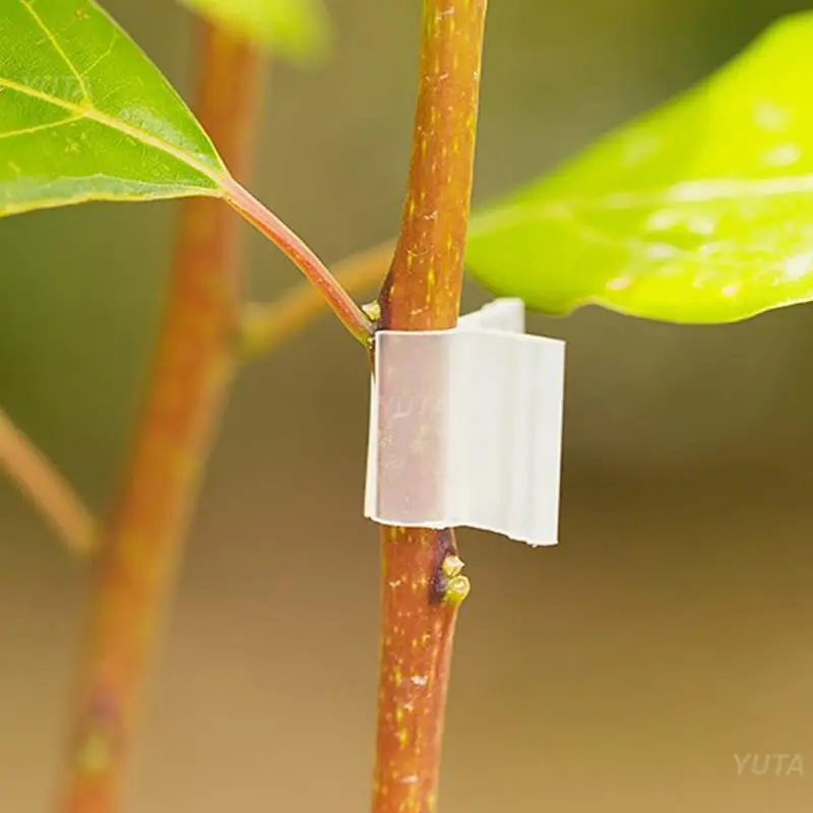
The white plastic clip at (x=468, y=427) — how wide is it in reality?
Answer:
~12 mm
